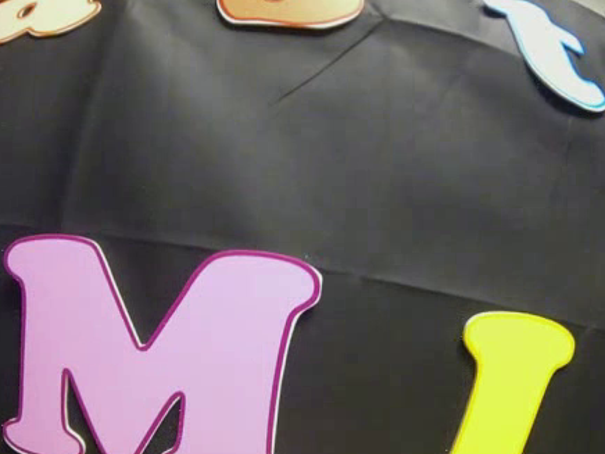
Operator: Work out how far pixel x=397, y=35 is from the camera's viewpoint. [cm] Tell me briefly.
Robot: Along the camera's viewing axis, pixel x=397, y=35 is 53.3 cm out.
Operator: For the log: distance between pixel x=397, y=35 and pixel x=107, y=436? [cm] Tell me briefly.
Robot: The distance of pixel x=397, y=35 from pixel x=107, y=436 is about 66.4 cm.
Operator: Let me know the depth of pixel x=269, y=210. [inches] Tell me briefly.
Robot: The range from the camera to pixel x=269, y=210 is 17.9 in.
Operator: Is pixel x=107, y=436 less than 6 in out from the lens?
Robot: No
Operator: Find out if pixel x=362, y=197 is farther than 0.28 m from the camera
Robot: Yes
